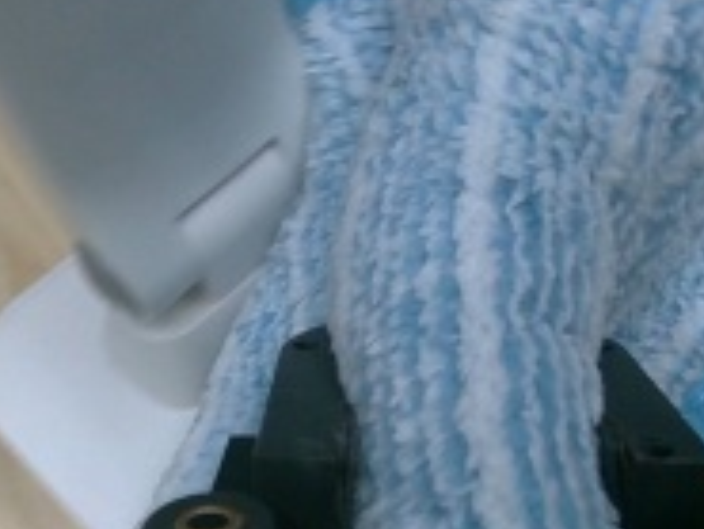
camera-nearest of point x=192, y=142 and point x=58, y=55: Point x=58, y=55.
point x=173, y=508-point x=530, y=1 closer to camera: Point x=173, y=508.
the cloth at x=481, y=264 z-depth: 8.1 cm.
